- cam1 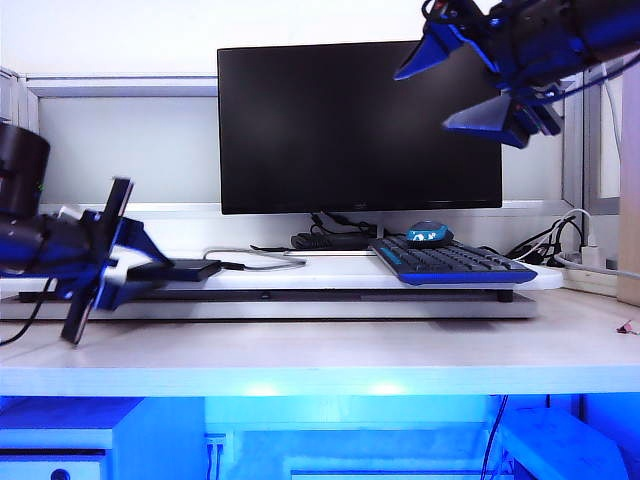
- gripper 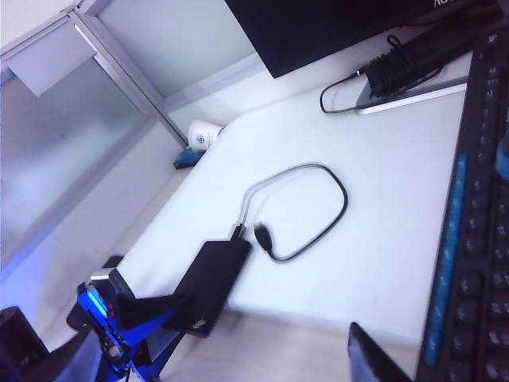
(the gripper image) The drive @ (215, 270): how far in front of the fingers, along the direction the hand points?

0.251 m

